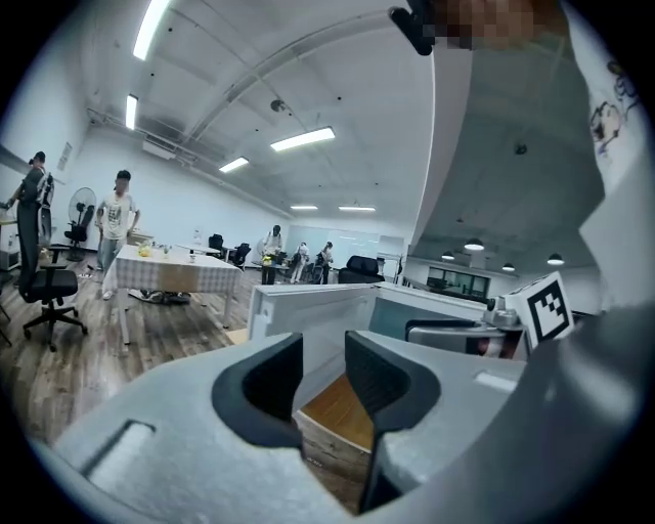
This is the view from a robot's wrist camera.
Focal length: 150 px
Estimate depth: the point at (273, 360). In inches, please. Round it.
3 inches.
Given 100 inches, is the point at (192, 323) nearer the camera than that?
Yes.
What's the camera depth reading for the point at (330, 338), in inches? Round it.
11 inches.
Checking: how far is the point at (384, 315) from my camera right now, in inches? Round it.
18 inches.
Which one is more distant from the lens: the point at (211, 282) or the point at (389, 352)?
The point at (211, 282).
Work out how far the point at (330, 338) is from the point at (389, 352). In inches, please. Round it.
9 inches.
Work out how far the point at (219, 388) is from the point at (211, 282). In inches, please. Round it.
69 inches.
the point at (219, 388) further than 1 inch from cam
Yes.
